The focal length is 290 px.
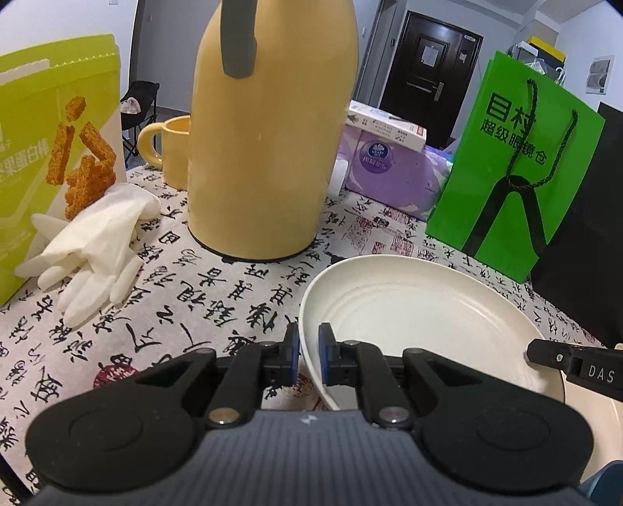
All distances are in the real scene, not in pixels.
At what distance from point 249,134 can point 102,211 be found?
0.526 ft

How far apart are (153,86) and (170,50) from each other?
1.562 metres

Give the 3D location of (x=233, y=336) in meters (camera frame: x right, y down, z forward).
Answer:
(-0.055, 0.055, 0.200)

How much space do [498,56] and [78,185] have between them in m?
0.488

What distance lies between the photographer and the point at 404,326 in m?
0.207

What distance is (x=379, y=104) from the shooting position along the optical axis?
3.957 metres

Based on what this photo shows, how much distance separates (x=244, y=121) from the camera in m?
0.187

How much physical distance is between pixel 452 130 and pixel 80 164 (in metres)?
4.720

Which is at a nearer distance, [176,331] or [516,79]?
[176,331]

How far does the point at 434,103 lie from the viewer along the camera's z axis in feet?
12.163

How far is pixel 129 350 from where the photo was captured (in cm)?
16.8

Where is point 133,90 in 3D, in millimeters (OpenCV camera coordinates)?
(-1400, -1344, 1708)

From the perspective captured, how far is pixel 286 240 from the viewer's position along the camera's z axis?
26.5cm

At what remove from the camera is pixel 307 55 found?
16.3cm

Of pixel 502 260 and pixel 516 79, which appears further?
pixel 502 260

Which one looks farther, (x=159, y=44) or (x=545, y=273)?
(x=159, y=44)

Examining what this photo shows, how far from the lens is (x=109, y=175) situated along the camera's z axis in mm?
258

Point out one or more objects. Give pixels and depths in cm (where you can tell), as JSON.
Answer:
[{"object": "lime snack box", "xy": [47, 156]}, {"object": "yellow thermos jug", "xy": [269, 148], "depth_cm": 20.3}, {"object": "bench", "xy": [234, 304], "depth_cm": 22.5}, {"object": "cream plate", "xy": [428, 311], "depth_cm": 22.2}]
